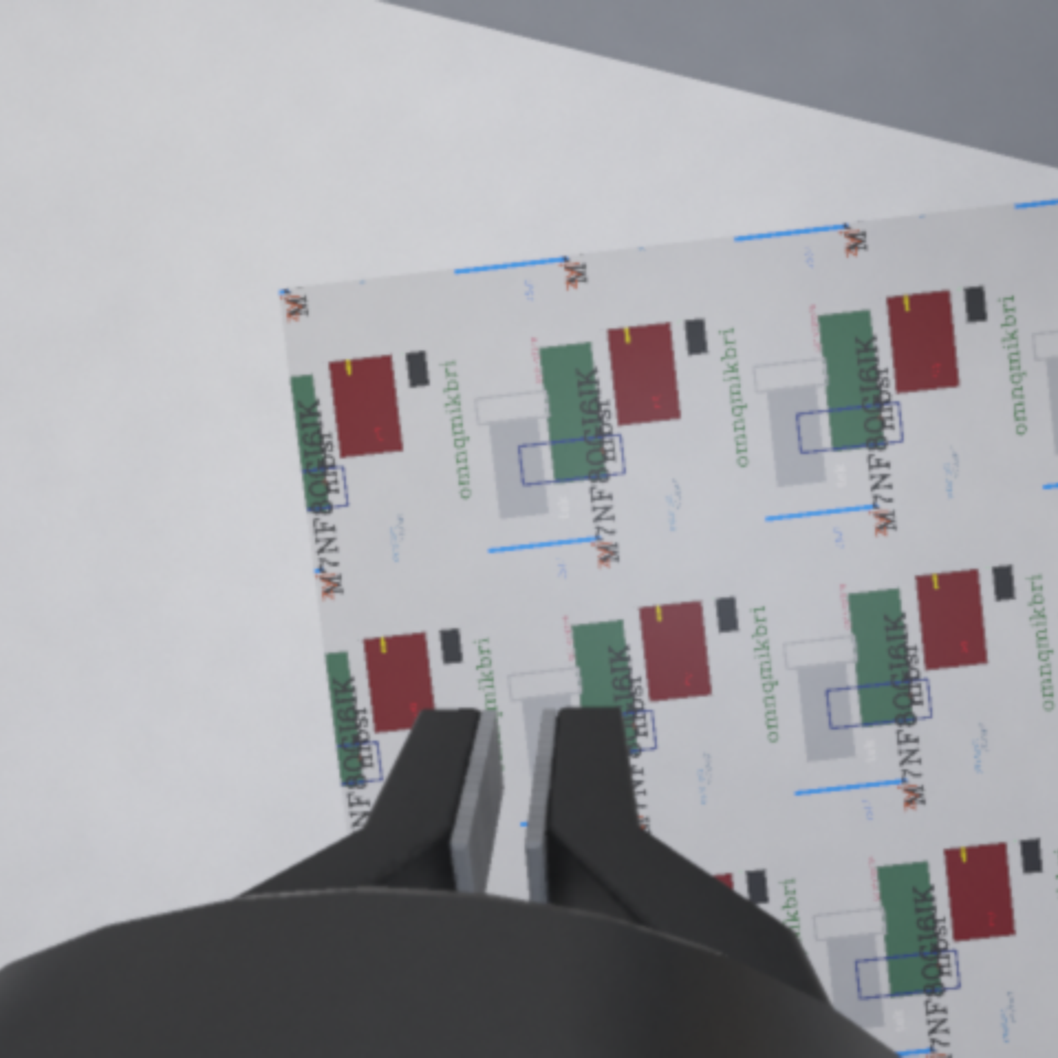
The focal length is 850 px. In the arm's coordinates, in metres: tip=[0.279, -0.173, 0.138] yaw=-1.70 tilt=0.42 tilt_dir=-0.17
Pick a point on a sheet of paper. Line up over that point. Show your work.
Sheet of paper: pixel (878, 587)
Going straight down, the gripper lands at: (555, 659)
Gap right in the image ≈ 0.065 m
Gap up in the image ≈ 0.013 m
Image right, in the arm's axes = (cos(yaw), sin(yaw)) = (cos(-1.70), sin(-1.70)) = (-0.129, -0.992)
Image up, in the arm's axes = (-sin(yaw), cos(yaw)) = (0.992, -0.129)
Move = gap right × image right + gap up × image up = 0.065 × (-0.129, -0.992) + 0.013 × (0.992, -0.129) = (0.005, -0.066) m
Goal = tip + move = (0.279, -0.173) + (0.005, -0.066) = (0.284, -0.239) m
Length of the move = √(0.005² + (-0.066)²) = 0.066 m
Lined up to begin with (within 0.02 m)? 0.066 ≥ 0.02, so no
